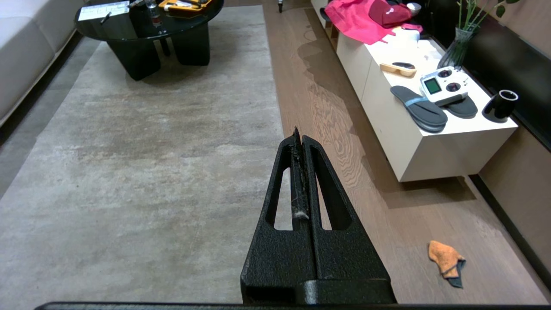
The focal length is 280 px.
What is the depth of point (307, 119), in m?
1.704
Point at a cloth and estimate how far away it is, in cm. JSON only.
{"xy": [445, 261], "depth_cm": 109.4}
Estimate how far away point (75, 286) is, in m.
1.099
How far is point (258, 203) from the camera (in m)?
1.328
